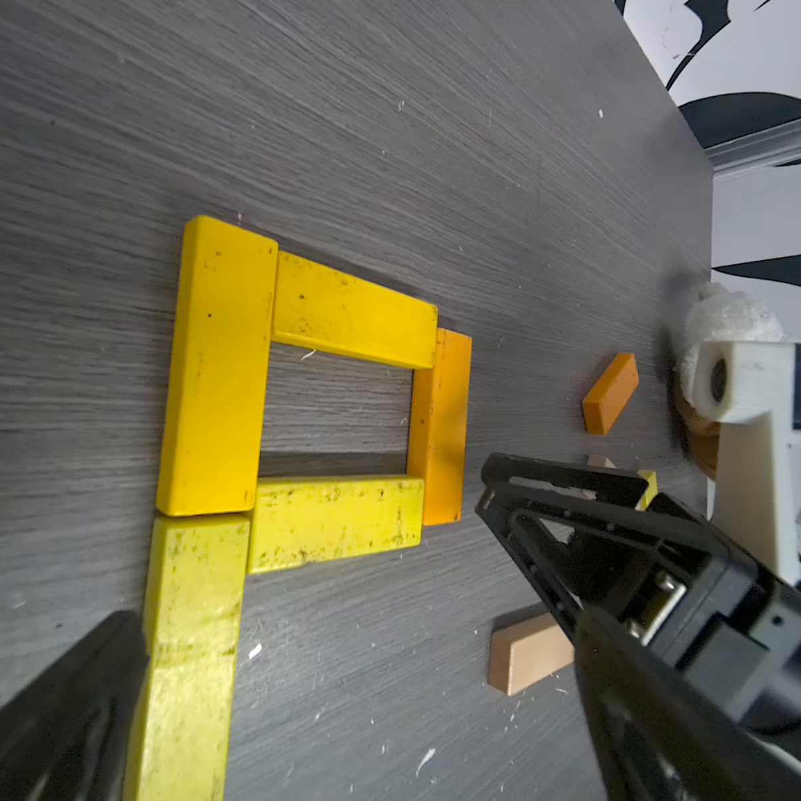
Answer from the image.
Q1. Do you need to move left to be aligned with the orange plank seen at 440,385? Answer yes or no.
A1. no

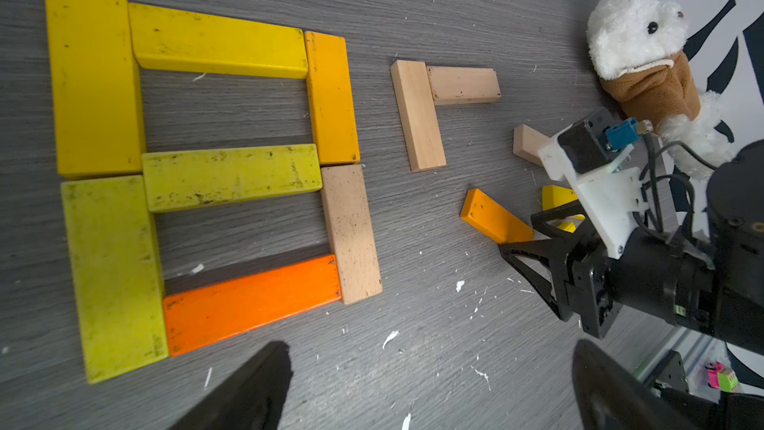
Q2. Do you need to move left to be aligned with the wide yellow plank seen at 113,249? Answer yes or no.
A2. yes

